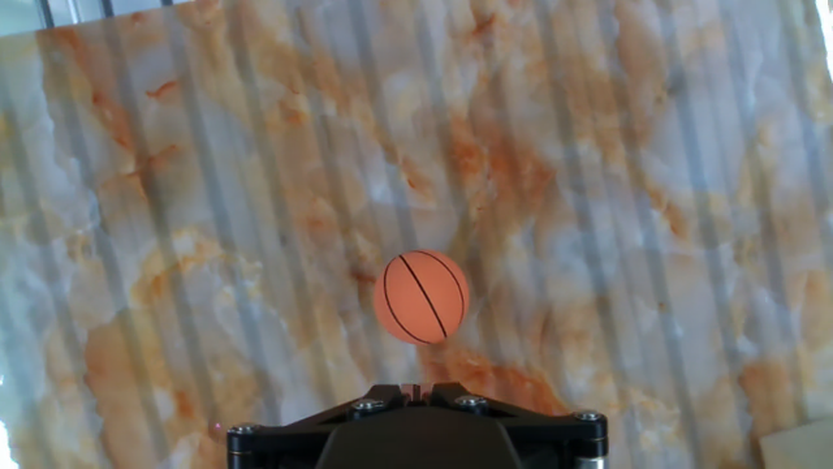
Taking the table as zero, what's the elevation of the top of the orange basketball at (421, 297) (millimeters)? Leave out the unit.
55
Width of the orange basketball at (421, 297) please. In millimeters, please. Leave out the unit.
57
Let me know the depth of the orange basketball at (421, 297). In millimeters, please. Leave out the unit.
349
